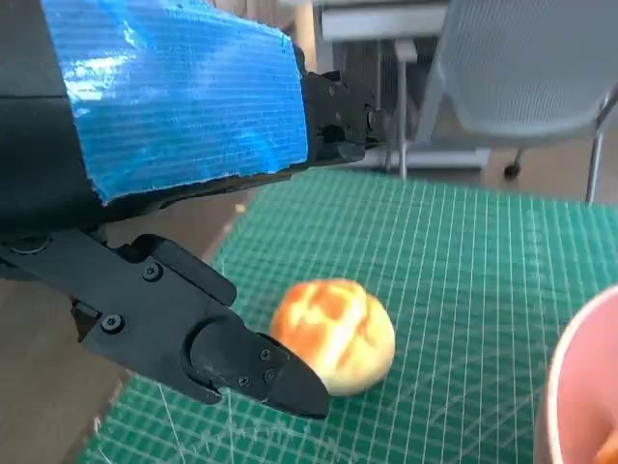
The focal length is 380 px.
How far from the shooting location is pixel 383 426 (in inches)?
8.97

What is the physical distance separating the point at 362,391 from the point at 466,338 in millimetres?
84

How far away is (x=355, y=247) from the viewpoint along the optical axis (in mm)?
336

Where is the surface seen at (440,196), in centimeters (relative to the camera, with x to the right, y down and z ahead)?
(13.2, -3.8, 37.6)

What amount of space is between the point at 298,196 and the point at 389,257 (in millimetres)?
121

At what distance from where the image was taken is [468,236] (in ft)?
1.098

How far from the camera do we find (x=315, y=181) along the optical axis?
411mm

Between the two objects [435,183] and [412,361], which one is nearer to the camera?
[412,361]

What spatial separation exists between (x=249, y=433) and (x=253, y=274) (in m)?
0.128

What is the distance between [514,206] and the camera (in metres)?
0.357

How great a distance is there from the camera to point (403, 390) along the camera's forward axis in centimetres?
24.3

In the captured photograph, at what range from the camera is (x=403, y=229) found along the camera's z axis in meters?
0.347

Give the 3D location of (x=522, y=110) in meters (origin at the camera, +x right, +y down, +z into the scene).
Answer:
(0.496, -0.285, 0.866)

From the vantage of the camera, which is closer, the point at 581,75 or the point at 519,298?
the point at 519,298

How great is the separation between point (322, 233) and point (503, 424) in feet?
0.658

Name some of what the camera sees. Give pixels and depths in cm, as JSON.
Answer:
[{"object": "roll", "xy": [335, 333], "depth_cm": 22.8}]

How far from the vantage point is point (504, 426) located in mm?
222

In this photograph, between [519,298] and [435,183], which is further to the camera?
[435,183]
